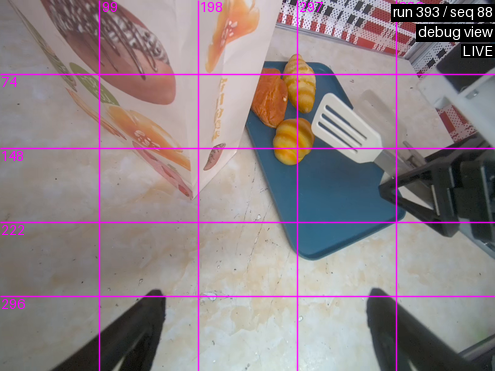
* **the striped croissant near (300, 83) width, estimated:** 59 mm
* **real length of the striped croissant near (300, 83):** 129 mm
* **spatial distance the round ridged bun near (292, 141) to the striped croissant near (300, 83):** 137 mm
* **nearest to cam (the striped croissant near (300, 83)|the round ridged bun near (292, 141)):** the round ridged bun
